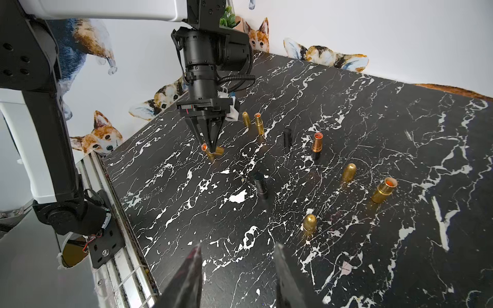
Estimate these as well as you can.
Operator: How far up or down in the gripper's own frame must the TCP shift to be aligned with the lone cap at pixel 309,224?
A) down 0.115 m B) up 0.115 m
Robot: A)
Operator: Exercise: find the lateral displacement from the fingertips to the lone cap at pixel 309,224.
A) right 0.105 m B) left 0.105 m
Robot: A)
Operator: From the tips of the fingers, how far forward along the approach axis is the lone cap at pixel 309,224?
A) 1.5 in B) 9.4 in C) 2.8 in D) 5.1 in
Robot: D)
